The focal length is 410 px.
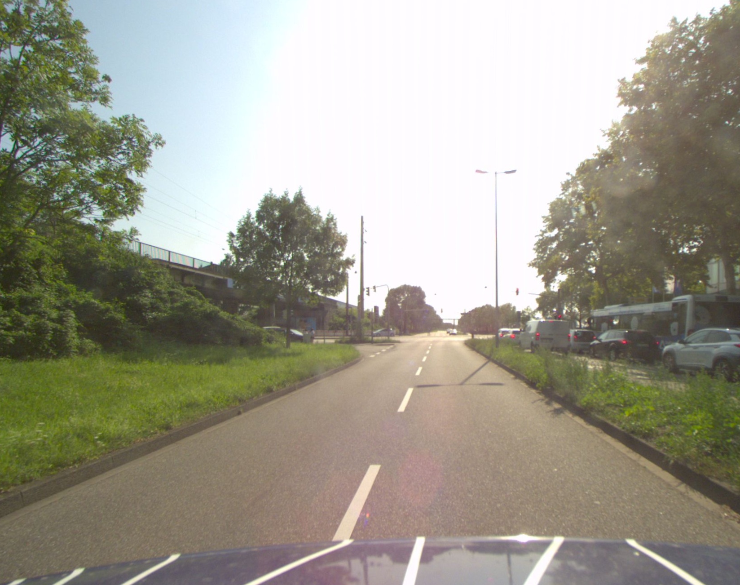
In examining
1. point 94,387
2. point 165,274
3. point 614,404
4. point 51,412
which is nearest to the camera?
point 614,404

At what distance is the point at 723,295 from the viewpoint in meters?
15.4

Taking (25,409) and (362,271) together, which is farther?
(362,271)

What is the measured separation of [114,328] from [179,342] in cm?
475

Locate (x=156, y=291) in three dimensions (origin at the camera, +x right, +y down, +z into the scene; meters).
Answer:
(-10.27, 0.05, 21.64)

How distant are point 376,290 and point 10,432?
42.3 meters

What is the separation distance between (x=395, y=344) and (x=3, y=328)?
93.9 ft

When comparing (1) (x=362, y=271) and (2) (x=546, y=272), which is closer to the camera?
(2) (x=546, y=272)

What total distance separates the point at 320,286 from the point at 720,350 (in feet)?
54.3

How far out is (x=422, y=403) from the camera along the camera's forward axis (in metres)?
8.77

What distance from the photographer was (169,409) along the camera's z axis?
7.55 m

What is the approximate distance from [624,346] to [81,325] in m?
20.1

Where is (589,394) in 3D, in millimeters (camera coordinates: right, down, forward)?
(4054, 1861, 6927)

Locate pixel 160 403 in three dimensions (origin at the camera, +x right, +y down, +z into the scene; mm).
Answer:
(-4035, 2199, 8414)

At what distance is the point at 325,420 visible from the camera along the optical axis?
24.7 ft

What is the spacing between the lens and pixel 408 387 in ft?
36.2

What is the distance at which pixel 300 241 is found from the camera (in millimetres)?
23035

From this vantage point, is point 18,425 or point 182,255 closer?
point 18,425

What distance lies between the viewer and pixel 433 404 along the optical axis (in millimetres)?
8567

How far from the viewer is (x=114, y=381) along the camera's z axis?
11001mm

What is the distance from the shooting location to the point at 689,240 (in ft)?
76.2

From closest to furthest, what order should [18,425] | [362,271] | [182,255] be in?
1. [18,425]
2. [182,255]
3. [362,271]

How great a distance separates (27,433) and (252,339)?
53.2ft
